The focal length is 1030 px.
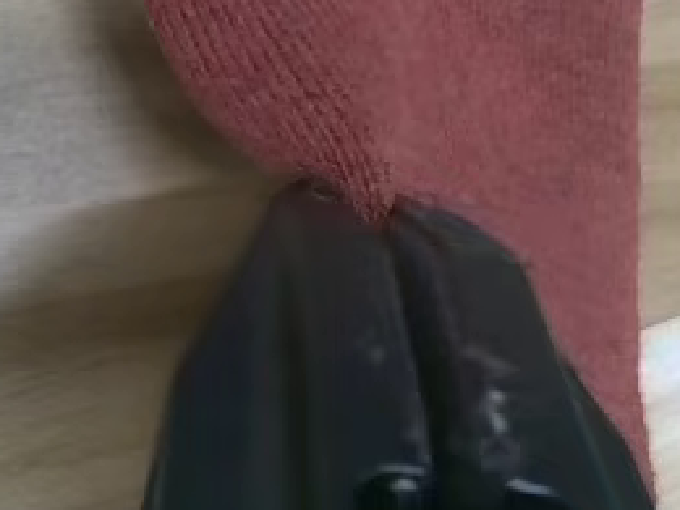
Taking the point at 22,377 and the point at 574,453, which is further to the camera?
the point at 22,377

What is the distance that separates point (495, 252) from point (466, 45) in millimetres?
43

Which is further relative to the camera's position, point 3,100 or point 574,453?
point 3,100

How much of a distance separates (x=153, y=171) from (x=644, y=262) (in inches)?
3.20

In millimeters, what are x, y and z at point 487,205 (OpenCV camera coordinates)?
(16, -6, 115)

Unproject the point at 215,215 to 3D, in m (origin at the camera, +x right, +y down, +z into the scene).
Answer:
(-0.014, -0.004, 0.109)

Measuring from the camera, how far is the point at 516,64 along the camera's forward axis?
0.394ft

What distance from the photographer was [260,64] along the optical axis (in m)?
0.093

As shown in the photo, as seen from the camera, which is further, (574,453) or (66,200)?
(66,200)

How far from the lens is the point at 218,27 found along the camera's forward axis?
0.301ft

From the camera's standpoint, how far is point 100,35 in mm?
105

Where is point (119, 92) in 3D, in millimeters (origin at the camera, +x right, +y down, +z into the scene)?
(-24, -17, 106)

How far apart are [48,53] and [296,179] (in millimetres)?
31

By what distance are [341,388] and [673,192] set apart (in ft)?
0.355

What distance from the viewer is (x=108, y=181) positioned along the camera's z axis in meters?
0.106

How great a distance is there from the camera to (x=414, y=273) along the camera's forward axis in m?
0.075

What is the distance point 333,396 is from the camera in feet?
0.212

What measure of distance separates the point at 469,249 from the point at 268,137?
0.026m

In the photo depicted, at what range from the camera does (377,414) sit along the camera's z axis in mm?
64

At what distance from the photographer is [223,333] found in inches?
2.91

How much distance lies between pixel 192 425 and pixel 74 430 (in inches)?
1.60
